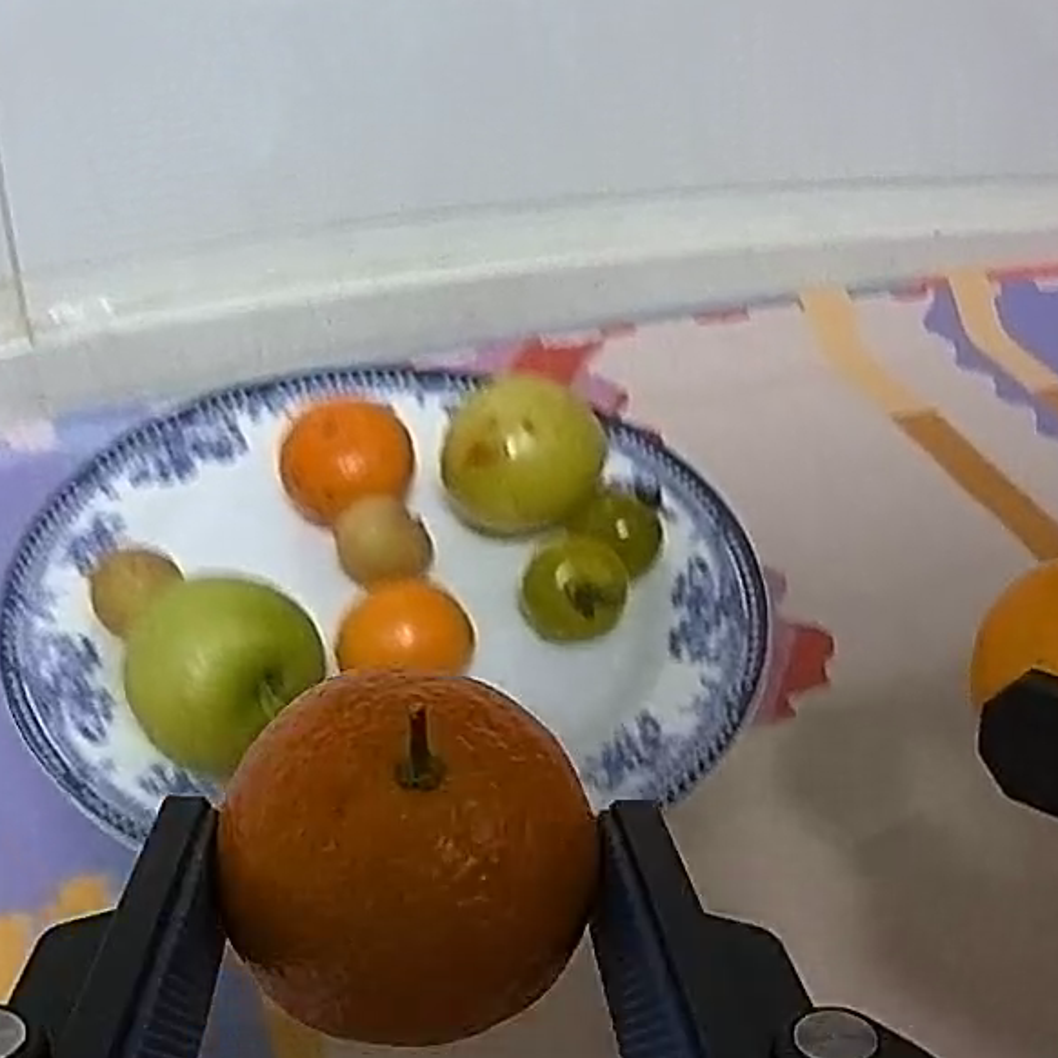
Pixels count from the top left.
Which way should the green apple located at (222, 666) slide to get closer to the centre of the photo, left or right?
1. left
2. right
2. right
A curtain is raised over the photo from its bottom edge. Which of the green apple located at (222, 666) or the yellow-green apple located at (522, 453) gets covered first?
1. the yellow-green apple
2. the green apple
2. the green apple
